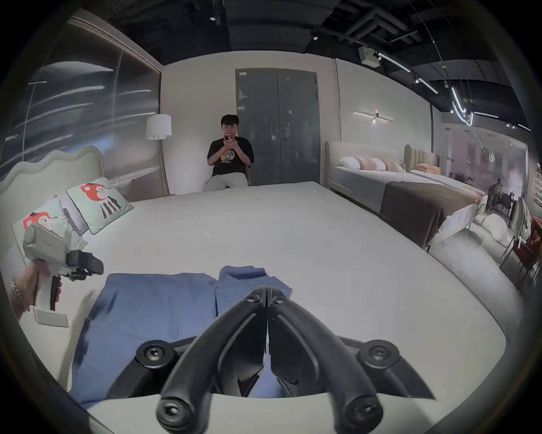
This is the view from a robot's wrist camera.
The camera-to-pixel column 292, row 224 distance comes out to 1.9 feet.
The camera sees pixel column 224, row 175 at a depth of 4.8 feet.
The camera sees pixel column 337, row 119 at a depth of 8.2 feet.
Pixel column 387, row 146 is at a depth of 9.0 feet.
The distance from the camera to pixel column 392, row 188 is 4.3 feet.
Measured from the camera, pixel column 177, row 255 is 1.4 feet away.
